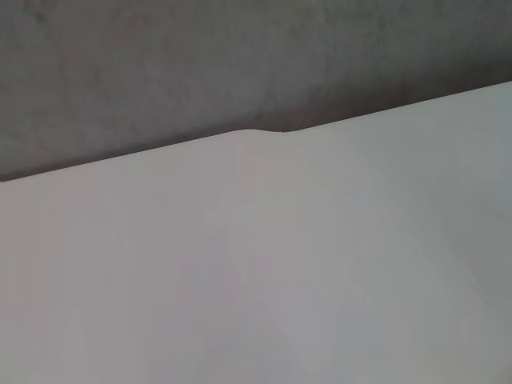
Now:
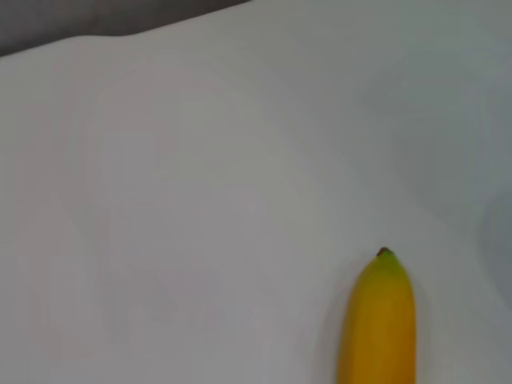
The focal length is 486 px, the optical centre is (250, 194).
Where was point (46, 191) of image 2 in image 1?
[221, 270]
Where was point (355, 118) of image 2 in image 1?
[499, 232]
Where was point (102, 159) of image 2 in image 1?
[268, 246]
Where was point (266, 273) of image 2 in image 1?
[424, 373]
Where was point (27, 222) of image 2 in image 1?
[208, 296]
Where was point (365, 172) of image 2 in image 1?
out of view
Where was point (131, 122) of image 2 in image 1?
[291, 215]
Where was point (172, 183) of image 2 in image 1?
[331, 275]
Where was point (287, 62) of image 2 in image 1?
[429, 173]
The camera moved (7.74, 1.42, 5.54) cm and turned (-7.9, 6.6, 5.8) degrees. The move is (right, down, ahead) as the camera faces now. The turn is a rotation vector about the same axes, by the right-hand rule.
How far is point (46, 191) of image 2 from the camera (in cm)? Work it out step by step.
Same point in image 1: (221, 270)
Lens distortion: small
With the camera's turn undone = (221, 270) rotated by (7.9, -6.6, -5.8) degrees = (169, 208)
Disparity in x = 169 - 46 = 123 px
Pixels from centre = 169 - 250 = -81 px
Depth = (focal length * move right - pixels from centre * move ahead) / disparity = (486 * 7.74 - (-81) * 5.54) / 123 = (3761.64 - (-448.74)) / 123 = 4210.38 / 123 = 34.2 cm
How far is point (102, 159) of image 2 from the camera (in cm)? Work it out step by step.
Same point in image 1: (268, 246)
Lens distortion: small
With the camera's turn undone = (268, 246) rotated by (7.9, -6.6, -5.8) degrees = (214, 180)
Disparity in x = 214 - 102 = 112 px
Pixels from centre = 214 - 250 = -36 px
Depth = (focal length * move right - pixels from centre * move ahead) / disparity = (486 * 7.74 - (-36) * 5.54) / 112 = (3761.64 - (-199.44)) / 112 = 3961.08 / 112 = 35.4 cm
